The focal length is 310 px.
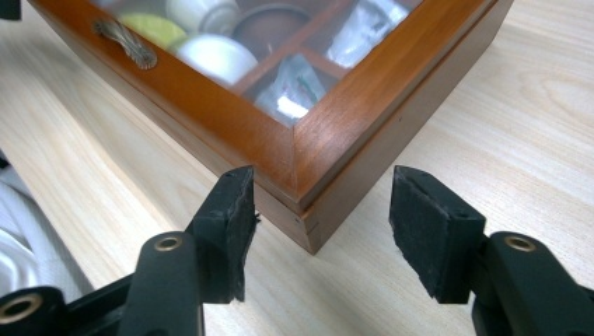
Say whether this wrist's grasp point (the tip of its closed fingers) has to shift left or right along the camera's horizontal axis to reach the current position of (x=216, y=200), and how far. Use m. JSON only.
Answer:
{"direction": "left", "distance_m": 0.029}

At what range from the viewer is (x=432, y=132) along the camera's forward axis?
17.8cm

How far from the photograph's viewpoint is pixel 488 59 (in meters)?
0.202

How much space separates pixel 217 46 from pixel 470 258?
0.146 metres

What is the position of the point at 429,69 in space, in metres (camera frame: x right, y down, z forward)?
(0.056, -0.042, 0.127)

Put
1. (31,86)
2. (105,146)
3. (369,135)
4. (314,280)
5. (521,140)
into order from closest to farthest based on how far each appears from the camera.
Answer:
(369,135) < (314,280) < (521,140) < (105,146) < (31,86)

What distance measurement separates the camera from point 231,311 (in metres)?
0.141

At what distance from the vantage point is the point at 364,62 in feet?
0.406

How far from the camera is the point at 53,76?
0.247 m

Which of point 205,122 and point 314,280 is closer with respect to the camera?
point 205,122

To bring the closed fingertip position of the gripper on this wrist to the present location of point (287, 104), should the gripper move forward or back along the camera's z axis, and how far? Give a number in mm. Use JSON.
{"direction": "forward", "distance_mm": 22}

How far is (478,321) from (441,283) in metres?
0.010

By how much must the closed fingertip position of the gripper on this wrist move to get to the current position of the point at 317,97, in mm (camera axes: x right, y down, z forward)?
(1, -40, 25)

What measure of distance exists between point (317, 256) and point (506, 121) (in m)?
0.136

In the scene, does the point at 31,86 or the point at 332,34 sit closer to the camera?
the point at 332,34

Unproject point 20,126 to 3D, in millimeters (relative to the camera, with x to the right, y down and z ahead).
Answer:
(-201, -31, 221)

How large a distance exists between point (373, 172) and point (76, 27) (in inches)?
7.23

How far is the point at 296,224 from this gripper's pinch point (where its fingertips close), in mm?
20

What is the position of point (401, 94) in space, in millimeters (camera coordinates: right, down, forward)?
(41, -29, 117)

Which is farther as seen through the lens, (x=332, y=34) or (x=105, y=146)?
(x=105, y=146)

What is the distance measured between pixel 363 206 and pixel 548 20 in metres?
0.198

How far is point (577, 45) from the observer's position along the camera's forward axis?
0.199 meters

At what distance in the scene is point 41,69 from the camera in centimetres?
25.3

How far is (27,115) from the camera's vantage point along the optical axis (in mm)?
226

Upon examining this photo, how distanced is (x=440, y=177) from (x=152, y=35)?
0.197 metres

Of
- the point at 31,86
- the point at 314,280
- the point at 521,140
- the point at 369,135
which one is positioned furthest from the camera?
the point at 31,86

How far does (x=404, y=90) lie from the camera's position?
0.117 meters
